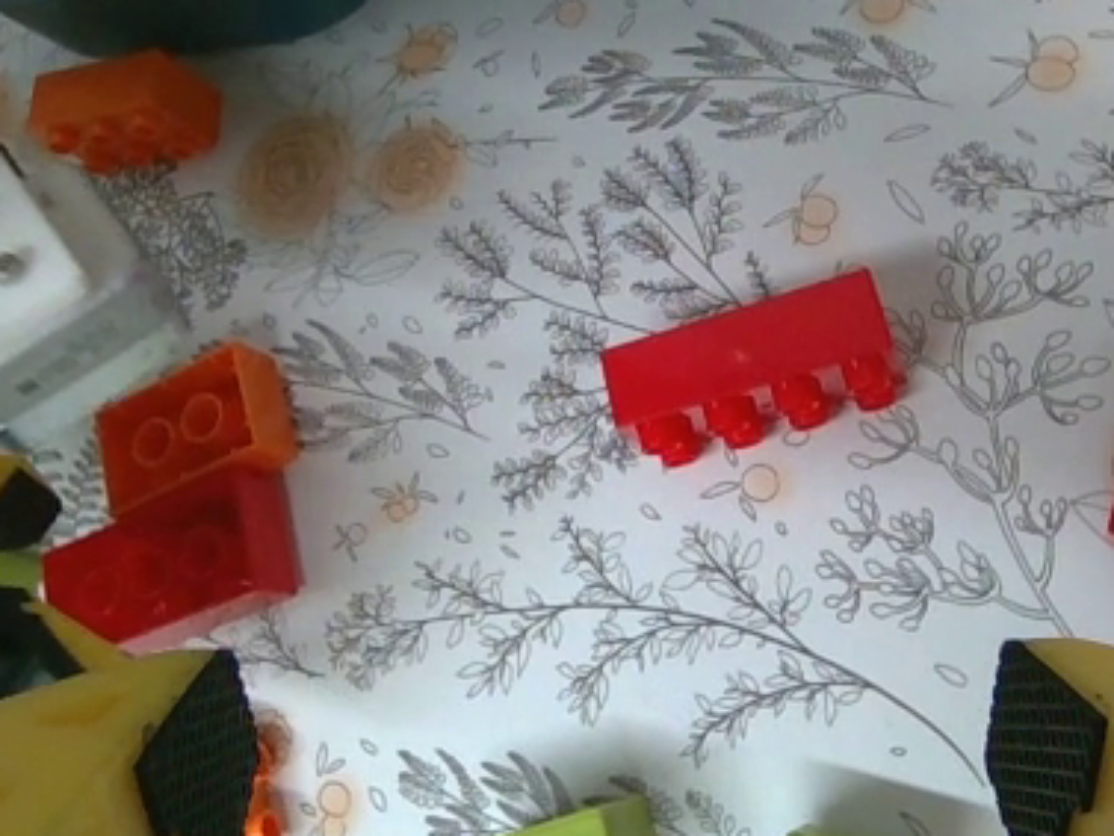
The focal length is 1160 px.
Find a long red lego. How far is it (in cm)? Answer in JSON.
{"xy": [754, 358], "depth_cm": 25.2}
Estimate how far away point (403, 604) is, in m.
0.293
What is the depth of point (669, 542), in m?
0.276
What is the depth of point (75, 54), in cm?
40.4
